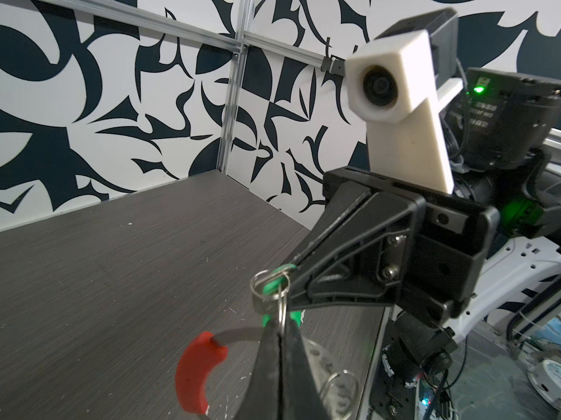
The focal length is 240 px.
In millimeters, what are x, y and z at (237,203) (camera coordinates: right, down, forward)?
(-143, -21, 781)

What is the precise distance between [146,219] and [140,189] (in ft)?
0.547

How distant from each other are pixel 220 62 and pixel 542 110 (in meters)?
0.811

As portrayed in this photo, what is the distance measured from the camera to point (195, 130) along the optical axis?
0.798 metres

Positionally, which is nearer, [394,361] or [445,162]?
[445,162]

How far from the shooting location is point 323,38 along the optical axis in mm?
638

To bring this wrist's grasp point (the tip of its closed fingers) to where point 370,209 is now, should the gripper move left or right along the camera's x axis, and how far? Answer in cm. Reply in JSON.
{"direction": "right", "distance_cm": 5.1}

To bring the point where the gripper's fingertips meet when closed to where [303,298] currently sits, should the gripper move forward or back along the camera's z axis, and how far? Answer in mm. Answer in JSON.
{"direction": "forward", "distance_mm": 23}

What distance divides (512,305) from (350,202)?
75.7cm

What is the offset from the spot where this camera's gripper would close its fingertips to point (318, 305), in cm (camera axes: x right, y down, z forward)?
(2.1, -0.1, 2.9)

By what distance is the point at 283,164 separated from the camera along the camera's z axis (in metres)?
0.835

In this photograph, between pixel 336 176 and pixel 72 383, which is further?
pixel 72 383

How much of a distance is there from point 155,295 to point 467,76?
0.529 meters

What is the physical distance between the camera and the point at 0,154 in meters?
0.444

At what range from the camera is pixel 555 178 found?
19.5cm

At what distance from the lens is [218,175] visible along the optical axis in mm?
898

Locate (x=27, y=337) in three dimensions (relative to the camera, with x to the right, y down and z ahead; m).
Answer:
(-0.371, 0.174, 0.351)

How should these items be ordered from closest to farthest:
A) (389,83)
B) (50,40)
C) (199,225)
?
(389,83) → (50,40) → (199,225)

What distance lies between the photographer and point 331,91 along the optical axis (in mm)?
673

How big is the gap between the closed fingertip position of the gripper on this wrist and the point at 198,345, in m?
0.058

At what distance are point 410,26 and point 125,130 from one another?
0.697 meters

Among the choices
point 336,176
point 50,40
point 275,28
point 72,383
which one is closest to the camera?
point 336,176

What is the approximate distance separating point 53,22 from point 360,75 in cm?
60.4

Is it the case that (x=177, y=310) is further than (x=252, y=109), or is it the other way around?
(x=252, y=109)

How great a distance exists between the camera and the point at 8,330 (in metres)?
0.350

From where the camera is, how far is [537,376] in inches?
20.63

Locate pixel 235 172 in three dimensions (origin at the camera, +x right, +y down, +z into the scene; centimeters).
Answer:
(-18.3, -14.6, 96.6)
